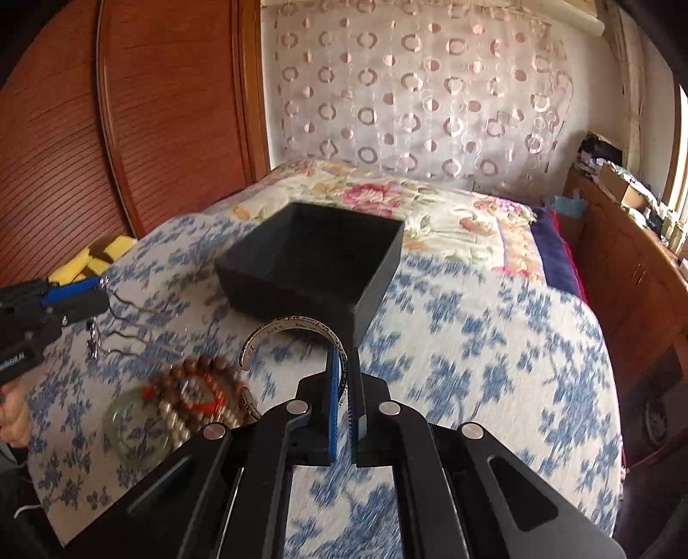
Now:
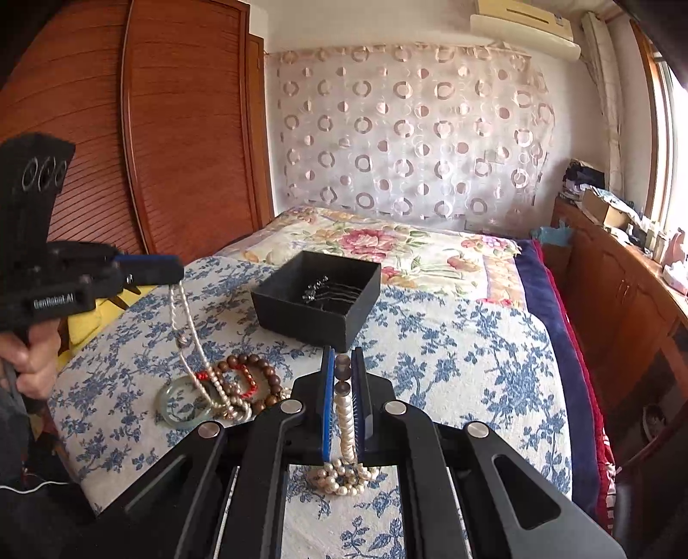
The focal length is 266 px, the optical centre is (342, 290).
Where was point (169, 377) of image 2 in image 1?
[118, 385]
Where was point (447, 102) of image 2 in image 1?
[460, 58]
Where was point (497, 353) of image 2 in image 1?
[553, 355]
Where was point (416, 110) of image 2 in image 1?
[426, 64]
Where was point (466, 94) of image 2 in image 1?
[480, 52]
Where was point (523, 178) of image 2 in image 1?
[538, 143]
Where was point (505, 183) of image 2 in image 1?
[517, 147]
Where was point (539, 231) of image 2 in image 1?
[553, 199]
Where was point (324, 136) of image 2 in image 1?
[324, 88]
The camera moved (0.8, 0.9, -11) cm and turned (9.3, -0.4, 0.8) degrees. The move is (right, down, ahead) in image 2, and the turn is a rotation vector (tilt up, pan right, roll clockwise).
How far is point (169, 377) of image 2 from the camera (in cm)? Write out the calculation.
Match in image 1: (118, 385)
Lens distortion: too large to triangulate
Depth by eye ≈ 26.2 cm
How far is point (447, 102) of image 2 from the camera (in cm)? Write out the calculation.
Match in image 1: (460, 58)
Lens distortion: too large to triangulate
Depth by eye ≈ 147.3 cm
